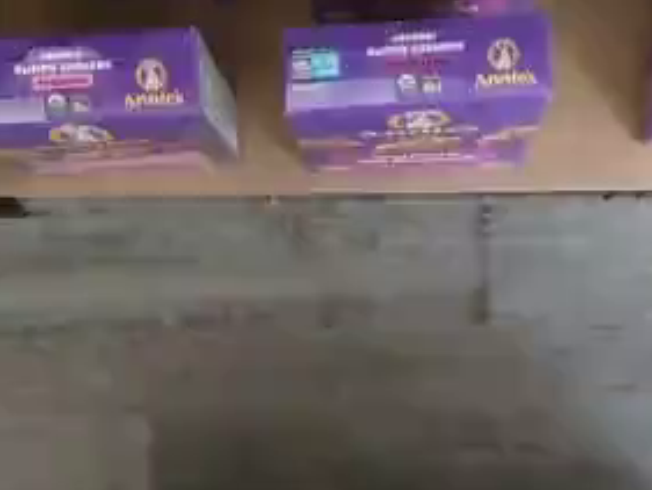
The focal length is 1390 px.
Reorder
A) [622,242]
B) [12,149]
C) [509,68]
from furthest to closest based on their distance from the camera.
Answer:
[622,242] > [12,149] > [509,68]

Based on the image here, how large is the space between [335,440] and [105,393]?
0.169 metres

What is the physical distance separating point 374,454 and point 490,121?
0.306 m

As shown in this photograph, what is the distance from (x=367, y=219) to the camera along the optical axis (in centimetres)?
100.7

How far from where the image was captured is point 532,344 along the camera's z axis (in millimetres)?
989

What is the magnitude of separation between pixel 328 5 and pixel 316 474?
0.328 metres

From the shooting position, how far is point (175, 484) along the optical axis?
3.270 feet

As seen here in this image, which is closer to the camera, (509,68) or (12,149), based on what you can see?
(509,68)

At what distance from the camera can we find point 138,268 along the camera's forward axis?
1.015 m

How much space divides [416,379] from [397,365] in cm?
1.7

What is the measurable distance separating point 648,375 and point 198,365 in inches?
12.67

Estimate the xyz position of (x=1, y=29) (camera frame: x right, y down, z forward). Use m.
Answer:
(-0.216, -0.142, 0.962)

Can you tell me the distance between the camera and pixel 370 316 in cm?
99.9

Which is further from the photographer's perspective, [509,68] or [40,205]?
[40,205]

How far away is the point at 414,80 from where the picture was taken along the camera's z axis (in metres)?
0.733

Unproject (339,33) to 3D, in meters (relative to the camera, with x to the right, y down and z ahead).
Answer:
(0.007, -0.108, 0.737)

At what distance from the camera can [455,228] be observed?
100.2 centimetres

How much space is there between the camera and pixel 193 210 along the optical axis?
1.016m

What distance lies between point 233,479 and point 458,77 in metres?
0.389

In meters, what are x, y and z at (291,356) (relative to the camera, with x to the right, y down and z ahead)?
(-0.025, 0.080, 1.000)

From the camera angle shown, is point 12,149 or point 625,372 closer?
point 12,149

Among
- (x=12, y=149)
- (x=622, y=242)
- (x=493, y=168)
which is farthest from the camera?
(x=622, y=242)

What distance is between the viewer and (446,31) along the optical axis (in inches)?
28.89
